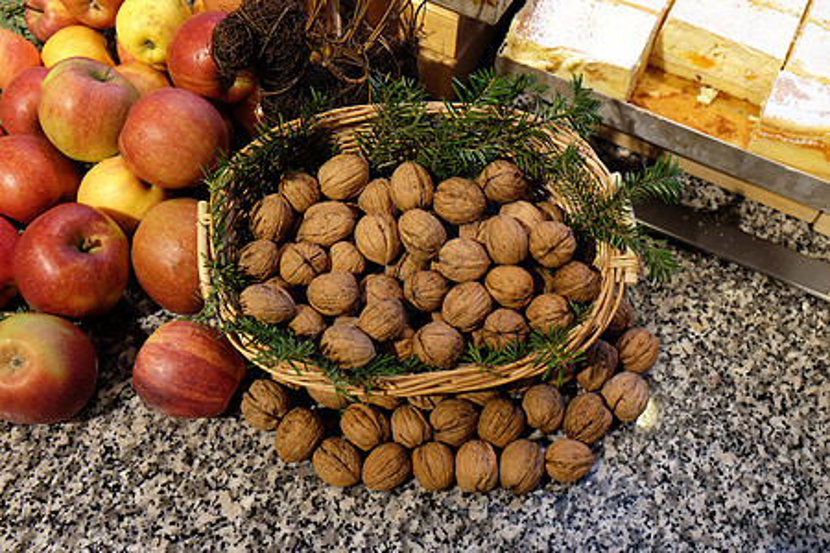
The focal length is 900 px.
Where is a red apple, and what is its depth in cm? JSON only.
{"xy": [72, 262], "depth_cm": 61.2}
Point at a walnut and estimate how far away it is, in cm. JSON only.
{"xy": [327, 223], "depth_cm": 59.6}
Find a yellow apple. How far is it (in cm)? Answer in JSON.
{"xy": [118, 192], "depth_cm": 65.8}
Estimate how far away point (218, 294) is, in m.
0.56
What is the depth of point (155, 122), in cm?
61.9
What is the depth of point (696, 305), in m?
0.68
